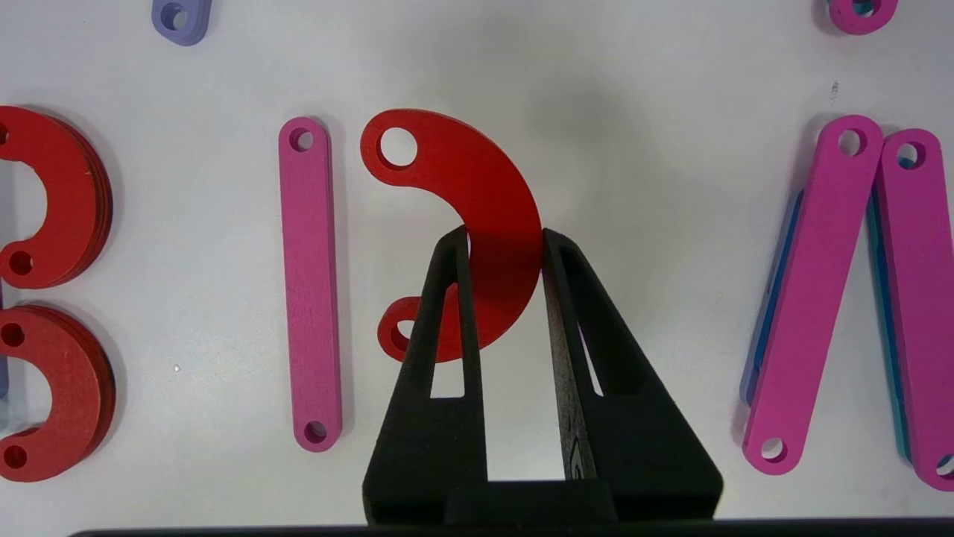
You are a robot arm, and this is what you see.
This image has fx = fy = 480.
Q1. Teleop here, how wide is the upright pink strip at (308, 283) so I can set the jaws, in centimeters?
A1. 2.0 centimeters

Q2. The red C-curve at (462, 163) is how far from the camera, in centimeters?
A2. 12.1 centimeters

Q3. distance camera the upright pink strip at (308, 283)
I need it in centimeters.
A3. 18.4 centimeters

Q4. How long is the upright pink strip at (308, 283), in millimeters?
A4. 129 millimeters

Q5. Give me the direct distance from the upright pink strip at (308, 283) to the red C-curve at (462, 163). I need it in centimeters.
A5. 9.3 centimeters

